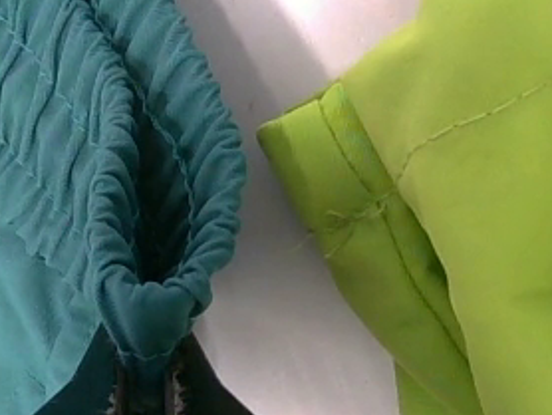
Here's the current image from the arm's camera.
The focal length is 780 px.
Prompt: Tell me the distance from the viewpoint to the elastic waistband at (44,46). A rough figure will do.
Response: 0.16 meters.

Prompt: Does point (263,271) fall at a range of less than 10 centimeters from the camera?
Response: No.

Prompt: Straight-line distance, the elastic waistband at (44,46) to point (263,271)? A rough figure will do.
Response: 0.07 meters.

